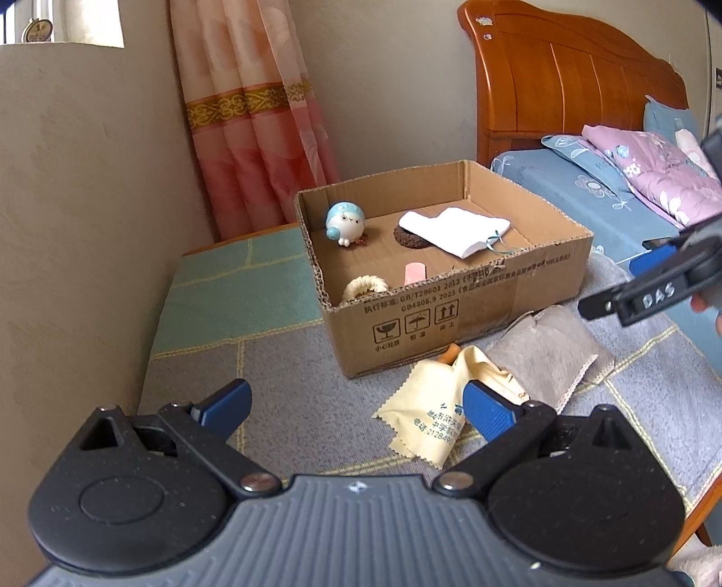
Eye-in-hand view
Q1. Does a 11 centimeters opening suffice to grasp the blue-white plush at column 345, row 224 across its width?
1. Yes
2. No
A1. 1

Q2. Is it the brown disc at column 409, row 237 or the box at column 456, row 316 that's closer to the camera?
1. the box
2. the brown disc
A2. 1

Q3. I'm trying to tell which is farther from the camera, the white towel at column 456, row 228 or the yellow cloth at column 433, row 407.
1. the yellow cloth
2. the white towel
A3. 2

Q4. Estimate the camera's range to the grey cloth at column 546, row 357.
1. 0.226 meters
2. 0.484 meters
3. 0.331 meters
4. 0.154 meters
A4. 1

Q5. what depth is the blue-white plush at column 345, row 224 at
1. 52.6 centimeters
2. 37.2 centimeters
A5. 2

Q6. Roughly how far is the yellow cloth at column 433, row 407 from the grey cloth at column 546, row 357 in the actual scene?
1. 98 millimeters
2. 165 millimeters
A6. 1

